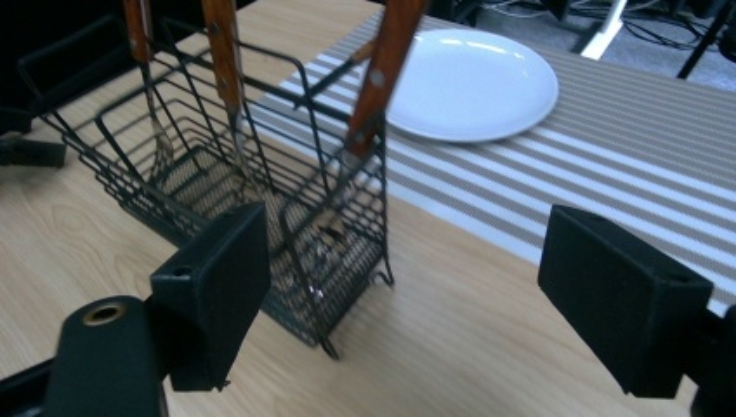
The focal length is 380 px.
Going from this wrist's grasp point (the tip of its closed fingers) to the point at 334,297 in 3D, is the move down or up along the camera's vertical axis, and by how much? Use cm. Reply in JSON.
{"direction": "down", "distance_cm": 5.0}

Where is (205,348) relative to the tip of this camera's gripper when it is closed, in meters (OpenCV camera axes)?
(-0.037, 0.018, -0.046)

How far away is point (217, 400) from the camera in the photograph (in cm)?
22.5

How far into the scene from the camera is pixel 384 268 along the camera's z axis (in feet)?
0.905

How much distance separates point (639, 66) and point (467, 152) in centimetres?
155.2

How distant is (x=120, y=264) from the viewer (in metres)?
0.290

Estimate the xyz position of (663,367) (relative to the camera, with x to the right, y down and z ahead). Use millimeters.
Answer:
(53, 28, 67)

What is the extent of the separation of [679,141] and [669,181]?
0.058 m

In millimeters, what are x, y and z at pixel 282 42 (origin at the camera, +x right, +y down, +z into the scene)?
(-113, -219, 498)

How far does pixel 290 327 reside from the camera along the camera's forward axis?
0.242m

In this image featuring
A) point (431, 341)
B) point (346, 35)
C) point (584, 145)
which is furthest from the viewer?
point (346, 35)

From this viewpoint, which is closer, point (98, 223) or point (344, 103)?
point (98, 223)

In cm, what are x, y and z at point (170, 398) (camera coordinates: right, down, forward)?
(-11.9, 11.5, 22.7)

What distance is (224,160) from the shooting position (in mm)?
349

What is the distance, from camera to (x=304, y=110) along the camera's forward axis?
40.0 cm

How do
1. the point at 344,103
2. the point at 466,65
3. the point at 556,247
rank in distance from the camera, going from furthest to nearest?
the point at 466,65 > the point at 344,103 > the point at 556,247

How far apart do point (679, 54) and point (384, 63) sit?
1.905 metres

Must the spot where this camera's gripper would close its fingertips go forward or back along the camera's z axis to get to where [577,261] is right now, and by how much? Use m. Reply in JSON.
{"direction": "back", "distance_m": 0.029}

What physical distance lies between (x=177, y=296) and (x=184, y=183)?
30.2 centimetres

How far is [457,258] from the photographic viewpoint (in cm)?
27.8

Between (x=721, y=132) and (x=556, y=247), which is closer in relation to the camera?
(x=556, y=247)

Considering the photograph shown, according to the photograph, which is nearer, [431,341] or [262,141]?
[431,341]

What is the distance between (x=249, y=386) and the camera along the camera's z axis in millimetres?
229

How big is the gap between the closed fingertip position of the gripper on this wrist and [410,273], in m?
0.167

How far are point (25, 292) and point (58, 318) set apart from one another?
0.042m

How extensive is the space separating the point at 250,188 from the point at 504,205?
0.701 feet

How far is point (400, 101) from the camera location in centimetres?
39.3
